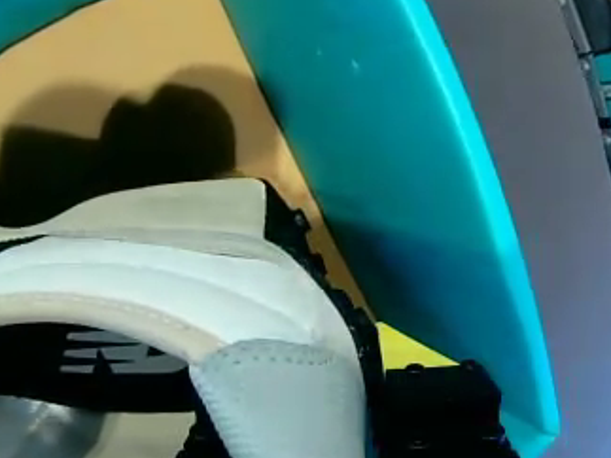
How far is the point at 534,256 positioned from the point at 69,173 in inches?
13.80

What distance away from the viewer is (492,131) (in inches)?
10.85

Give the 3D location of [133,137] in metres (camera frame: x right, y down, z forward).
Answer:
(-0.091, -0.045, 0.190)

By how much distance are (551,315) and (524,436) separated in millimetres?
235

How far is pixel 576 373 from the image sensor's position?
363 millimetres

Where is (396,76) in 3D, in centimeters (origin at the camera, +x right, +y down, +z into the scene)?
(2.5, -4.3, 10.5)

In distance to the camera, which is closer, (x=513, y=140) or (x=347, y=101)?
(x=347, y=101)

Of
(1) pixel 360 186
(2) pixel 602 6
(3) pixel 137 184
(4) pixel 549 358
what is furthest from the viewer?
(2) pixel 602 6

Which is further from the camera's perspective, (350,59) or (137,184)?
(137,184)

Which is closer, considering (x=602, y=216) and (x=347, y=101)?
(x=347, y=101)

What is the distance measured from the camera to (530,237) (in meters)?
0.303

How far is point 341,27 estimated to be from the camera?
0.113 m

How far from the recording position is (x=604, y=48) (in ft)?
2.717

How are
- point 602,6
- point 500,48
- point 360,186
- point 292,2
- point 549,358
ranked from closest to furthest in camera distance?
point 292,2 → point 360,186 → point 500,48 → point 549,358 → point 602,6

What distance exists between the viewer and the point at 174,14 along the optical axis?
0.186m

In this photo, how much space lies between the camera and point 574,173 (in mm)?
318

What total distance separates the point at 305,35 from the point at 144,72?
100 millimetres

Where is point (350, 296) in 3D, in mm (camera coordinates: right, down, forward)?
(28, 42, 247)

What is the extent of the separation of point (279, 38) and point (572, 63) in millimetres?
325

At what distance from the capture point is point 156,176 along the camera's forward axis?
0.197 meters

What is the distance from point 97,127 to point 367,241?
151 mm

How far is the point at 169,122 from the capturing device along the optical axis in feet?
0.642

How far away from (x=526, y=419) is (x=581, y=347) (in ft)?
1.002
